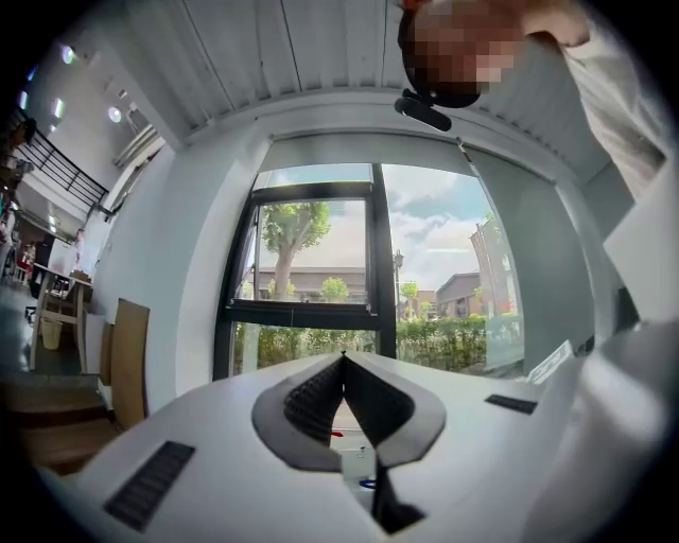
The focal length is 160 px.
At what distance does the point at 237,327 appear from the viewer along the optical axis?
0.87 m

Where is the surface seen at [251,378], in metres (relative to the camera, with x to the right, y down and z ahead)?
(-0.045, 0.054, 0.067)

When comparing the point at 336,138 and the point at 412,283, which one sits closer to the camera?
the point at 412,283

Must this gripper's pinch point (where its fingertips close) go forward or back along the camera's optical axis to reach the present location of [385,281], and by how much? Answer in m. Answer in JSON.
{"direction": "forward", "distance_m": 0.648}

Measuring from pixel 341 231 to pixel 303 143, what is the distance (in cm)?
86.3

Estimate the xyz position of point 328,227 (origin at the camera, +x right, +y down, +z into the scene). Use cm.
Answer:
(-7.4, -28.2, 96.7)

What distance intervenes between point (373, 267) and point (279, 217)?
2.349 ft

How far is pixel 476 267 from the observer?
31.53 inches

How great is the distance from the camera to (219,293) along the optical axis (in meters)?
0.77

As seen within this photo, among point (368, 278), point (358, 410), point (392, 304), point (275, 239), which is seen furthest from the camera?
point (275, 239)

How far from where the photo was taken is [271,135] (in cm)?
110.0

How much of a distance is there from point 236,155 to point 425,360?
5.464ft

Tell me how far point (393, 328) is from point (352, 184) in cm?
90.0

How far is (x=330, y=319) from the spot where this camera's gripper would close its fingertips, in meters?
0.66

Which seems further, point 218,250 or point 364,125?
point 364,125

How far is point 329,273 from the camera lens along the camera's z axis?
88.4 cm

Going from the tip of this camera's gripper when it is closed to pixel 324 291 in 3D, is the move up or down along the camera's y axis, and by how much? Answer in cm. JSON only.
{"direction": "down", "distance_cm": 4.5}

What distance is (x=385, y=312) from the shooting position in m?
0.72

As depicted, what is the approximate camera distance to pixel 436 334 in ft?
2.43

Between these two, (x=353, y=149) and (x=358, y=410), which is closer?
(x=358, y=410)

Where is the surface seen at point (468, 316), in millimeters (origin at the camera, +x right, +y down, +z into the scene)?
(724, 247, 746)

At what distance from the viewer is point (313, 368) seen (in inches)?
3.33

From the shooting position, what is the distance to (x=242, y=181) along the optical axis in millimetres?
890

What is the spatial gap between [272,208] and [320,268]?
1.963 ft

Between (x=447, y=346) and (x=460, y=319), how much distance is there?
0.17 meters

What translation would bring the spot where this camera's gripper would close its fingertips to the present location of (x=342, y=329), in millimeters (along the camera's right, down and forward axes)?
(1, 215, 625)

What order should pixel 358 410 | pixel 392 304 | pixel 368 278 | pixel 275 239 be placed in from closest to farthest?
pixel 358 410, pixel 392 304, pixel 368 278, pixel 275 239
